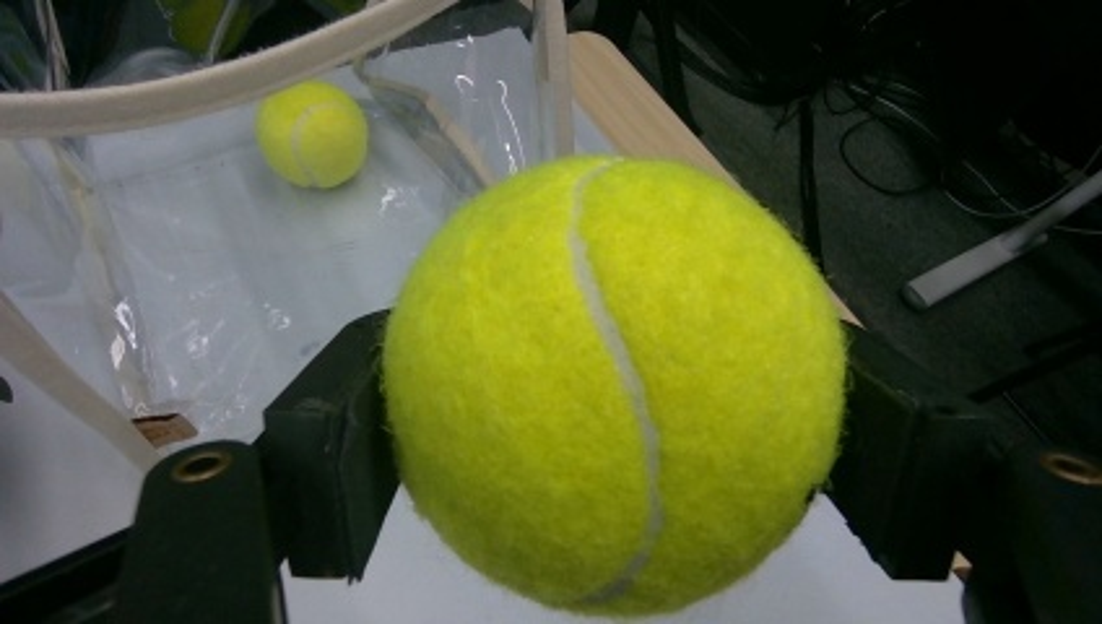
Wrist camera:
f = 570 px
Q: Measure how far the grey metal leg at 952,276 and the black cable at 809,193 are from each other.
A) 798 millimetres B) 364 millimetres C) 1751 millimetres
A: B) 364 millimetres
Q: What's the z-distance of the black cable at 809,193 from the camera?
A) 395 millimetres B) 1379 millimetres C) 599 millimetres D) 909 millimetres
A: B) 1379 millimetres
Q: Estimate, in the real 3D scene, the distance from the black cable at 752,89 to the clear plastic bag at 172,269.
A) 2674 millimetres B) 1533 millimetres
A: B) 1533 millimetres
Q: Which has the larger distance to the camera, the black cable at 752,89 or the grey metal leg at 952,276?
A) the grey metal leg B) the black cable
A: B) the black cable
